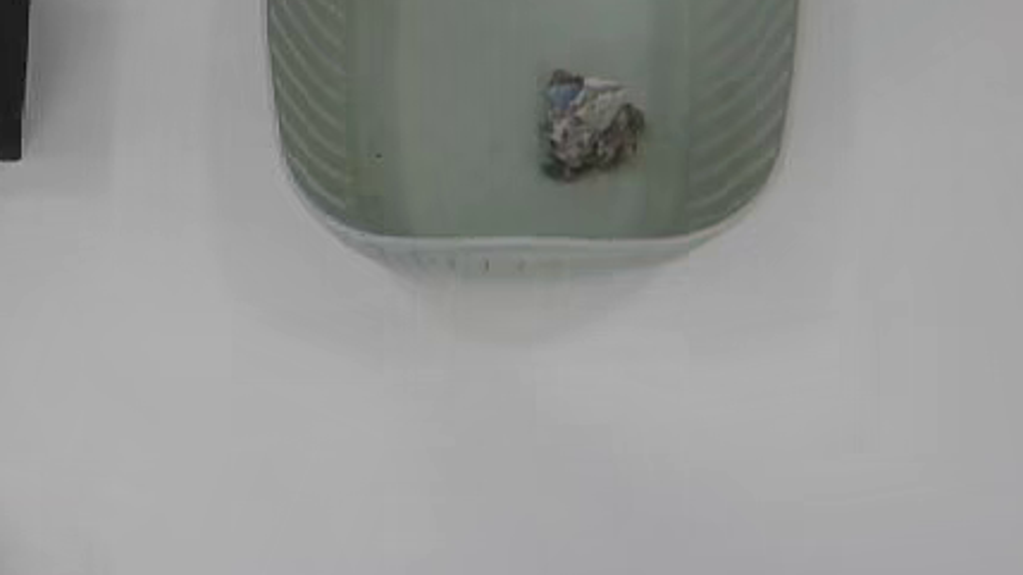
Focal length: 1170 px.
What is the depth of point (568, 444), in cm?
41.4
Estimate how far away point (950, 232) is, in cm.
41.1
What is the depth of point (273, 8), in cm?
35.7
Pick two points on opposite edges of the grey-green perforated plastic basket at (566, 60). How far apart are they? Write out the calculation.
Real size ≈ 15.5 cm
Edge pixels: (270, 60), (792, 60)
Apparent size = 792 - 270 = 522 px
